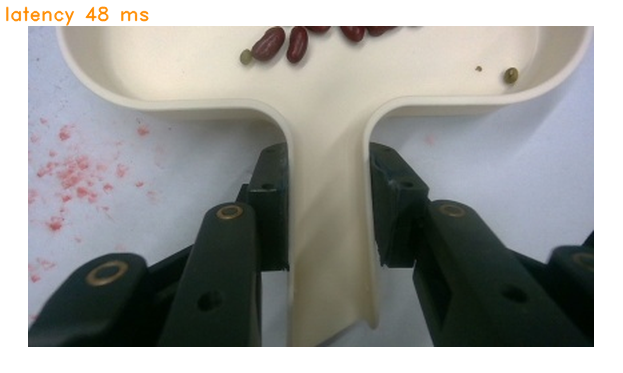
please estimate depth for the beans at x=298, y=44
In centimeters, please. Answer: Approximately 10.1 centimetres.
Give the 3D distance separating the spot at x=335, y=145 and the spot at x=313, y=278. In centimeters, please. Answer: Approximately 4.5 centimetres.
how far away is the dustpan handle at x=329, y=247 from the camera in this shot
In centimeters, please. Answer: Approximately 9.7 centimetres.
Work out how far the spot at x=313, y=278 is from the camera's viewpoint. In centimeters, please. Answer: Approximately 9.7 centimetres.
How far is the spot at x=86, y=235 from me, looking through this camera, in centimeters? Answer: Approximately 11.4 centimetres.
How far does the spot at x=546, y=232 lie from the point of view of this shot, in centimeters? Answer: Approximately 10.7 centimetres.
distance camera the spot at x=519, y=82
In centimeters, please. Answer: Approximately 10.1 centimetres.
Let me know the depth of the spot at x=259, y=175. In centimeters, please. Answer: Approximately 7.0 centimetres.
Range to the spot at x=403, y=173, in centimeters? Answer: Approximately 7.1 centimetres.
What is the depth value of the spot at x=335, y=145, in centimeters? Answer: Approximately 10.0 centimetres.
